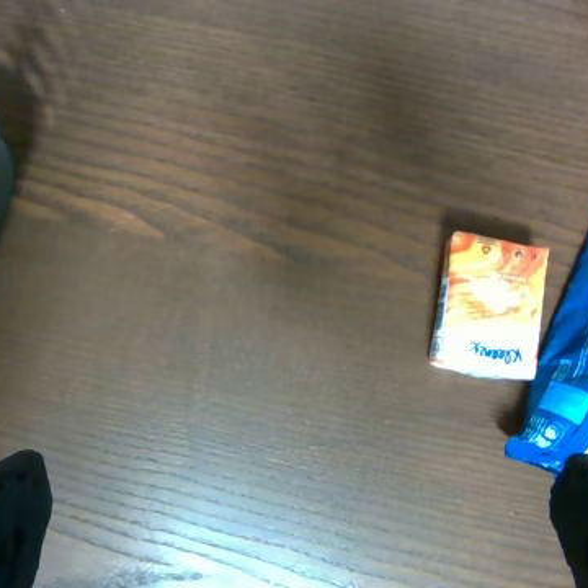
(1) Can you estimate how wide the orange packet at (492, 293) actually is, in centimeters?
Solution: Best guess: 5.3 cm.
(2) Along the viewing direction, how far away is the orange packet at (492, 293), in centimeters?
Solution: 28.6 cm from the camera.
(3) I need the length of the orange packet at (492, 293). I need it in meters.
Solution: around 0.075 m
